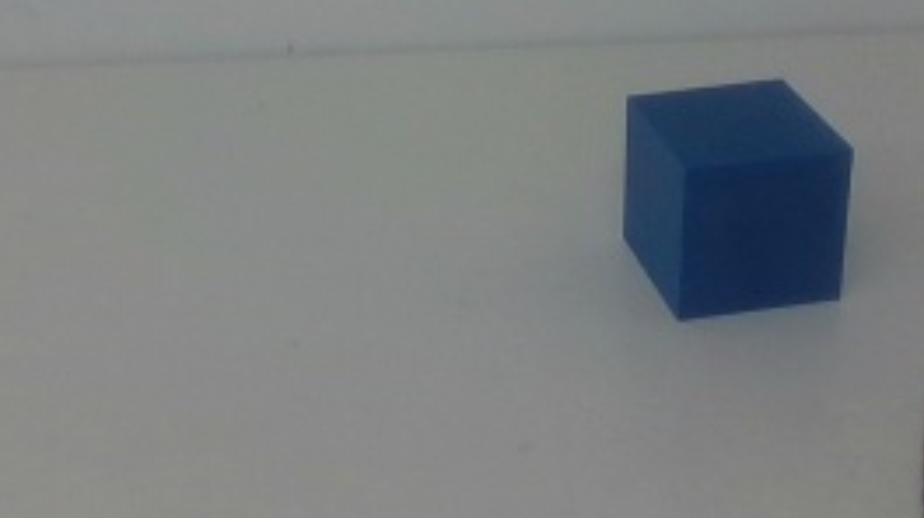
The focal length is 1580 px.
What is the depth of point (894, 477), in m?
0.40
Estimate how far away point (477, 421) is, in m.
0.43
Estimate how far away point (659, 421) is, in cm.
42.3
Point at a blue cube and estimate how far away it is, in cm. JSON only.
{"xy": [736, 197], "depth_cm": 44.8}
